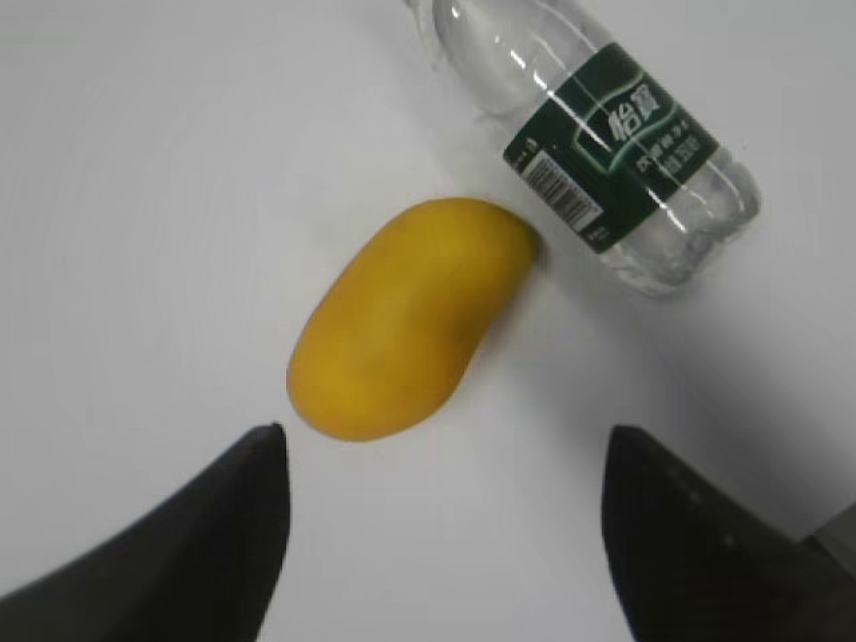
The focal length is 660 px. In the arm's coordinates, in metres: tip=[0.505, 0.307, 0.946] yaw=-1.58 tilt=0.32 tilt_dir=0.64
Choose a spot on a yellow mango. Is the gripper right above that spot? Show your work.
Yellow mango: pixel (388, 344)
Going straight down, the gripper lands at: (513, 332)
Error right in the image ≈ -0.042 m
Error up in the image ≈ 0.003 m
Image right, in the arm's axes = (cos(yaw), sin(yaw)) = (cos(-1.58), sin(-1.58)) = (-0.009, -1.000)
Image up, in the arm's axes = (-sin(yaw), cos(yaw)) = (1.000, -0.009)
Move = error right × image right + error up × image up = -0.042 × (-0.009, -1.000) + 0.003 × (1.000, -0.009) = (0.003, 0.042) m
New position = tip + move = (0.505, 0.307) + (0.003, 0.042) = (0.508, 0.349) m
Length of the move = √(0.003² + 0.042²) = 0.042 m
Lined up (within 0.02 m)? 0.042 ≥ 0.02, so no
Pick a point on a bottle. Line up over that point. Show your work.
Bottle: pixel (617, 157)
Going straight down, the gripper lands at: (513, 332)
Error right in the image ≈ 0.037 m
Error up in the image ≈ 0.070 m
Image right, in the arm's axes = (cos(yaw), sin(yaw)) = (cos(-1.58), sin(-1.58)) = (-0.009, -1.000)
Image up, in the arm's axes = (-sin(yaw), cos(yaw)) = (1.000, -0.009)
Move = error right × image right + error up × image up = 0.037 × (-0.009, -1.000) + 0.070 × (1.000, -0.009) = (0.070, -0.038) m
New position = tip + move = (0.505, 0.307) + (0.070, -0.038) = (0.575, 0.269) m
Length of the move = √(0.070² + (-0.038)²) = 0.080 m
Lined up before the move (within 0.02 m)? 0.080 ≥ 0.02, so no
